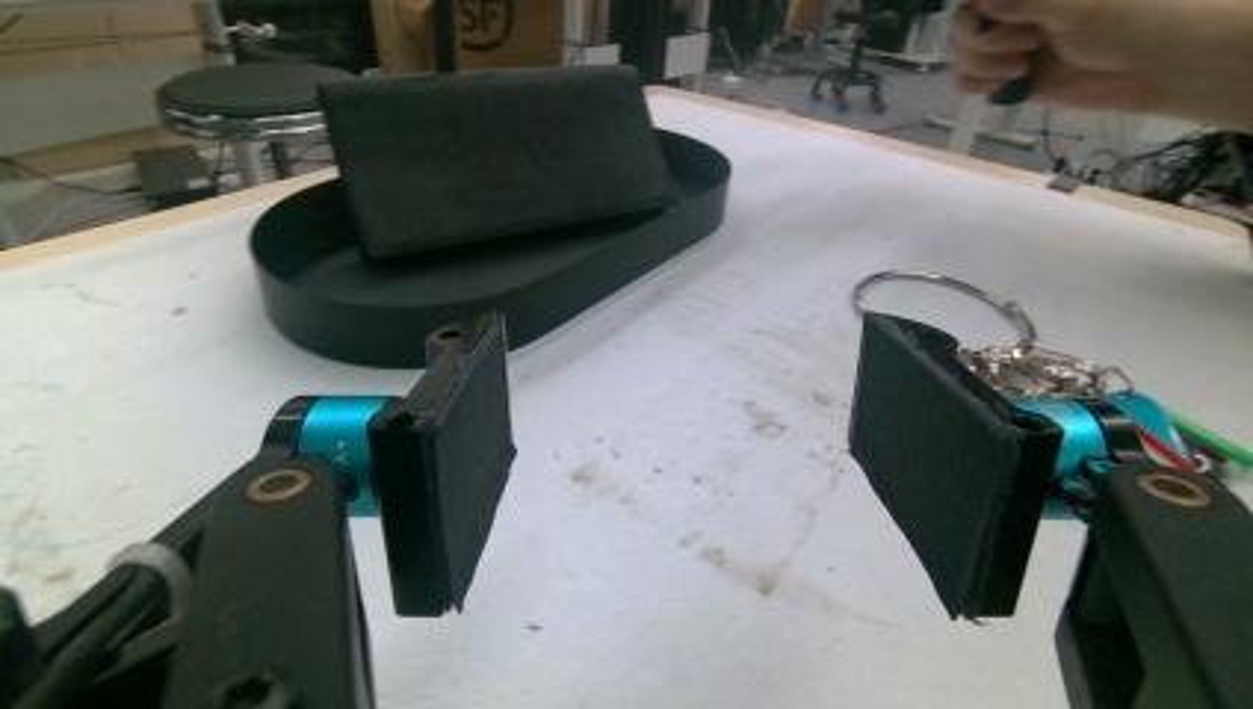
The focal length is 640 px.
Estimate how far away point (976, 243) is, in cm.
40.6
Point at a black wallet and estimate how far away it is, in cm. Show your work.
Pixel: (486, 155)
Endpoints: (342, 173), (648, 124)
Span in pixels = sqrt((648 - 342)**2 + (173 - 124)**2) = 310 px
Actual span ~ 18.0 cm
Depth = focal length * actual span / span in pixels = 640 * 18.0 / 310 = 37.2 cm
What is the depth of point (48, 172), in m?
1.877
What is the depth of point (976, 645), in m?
0.178
